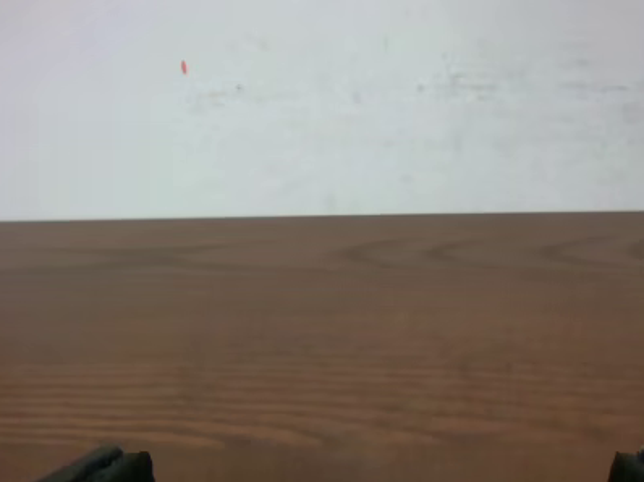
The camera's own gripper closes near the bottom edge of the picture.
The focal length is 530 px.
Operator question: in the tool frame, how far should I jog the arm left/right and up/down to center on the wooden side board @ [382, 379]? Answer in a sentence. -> It's 0.1 centimetres left and 14.7 centimetres down in the gripper's frame.
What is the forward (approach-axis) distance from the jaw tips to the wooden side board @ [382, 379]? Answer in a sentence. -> Depth-wise, along the approach, the wooden side board @ [382, 379] lies in front of the fingers by 23.7 centimetres.
